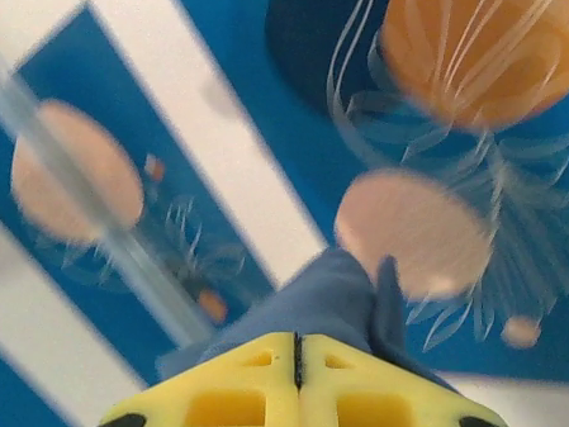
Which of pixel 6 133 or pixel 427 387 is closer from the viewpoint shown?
pixel 427 387

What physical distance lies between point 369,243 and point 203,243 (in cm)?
28.7

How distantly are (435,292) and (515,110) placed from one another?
24.5 cm

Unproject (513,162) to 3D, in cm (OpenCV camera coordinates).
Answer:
(19.8, -4.4, 42.2)

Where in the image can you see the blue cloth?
(335, 295)

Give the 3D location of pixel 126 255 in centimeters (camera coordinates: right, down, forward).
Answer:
(-26.7, 7.0, 85.2)

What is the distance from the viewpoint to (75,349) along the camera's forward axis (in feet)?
2.599

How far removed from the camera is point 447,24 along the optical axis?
0.379m

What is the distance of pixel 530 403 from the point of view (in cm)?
60.1

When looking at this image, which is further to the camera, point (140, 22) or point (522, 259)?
point (140, 22)

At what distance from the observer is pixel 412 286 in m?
0.583

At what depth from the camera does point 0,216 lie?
73.9 cm

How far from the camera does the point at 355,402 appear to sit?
72 millimetres

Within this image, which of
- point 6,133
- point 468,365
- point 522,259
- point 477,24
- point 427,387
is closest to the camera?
point 427,387

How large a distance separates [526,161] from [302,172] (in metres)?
0.235

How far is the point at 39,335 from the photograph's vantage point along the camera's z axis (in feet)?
2.482

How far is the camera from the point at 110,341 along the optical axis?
83.3 centimetres

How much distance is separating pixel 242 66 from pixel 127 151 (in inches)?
11.05
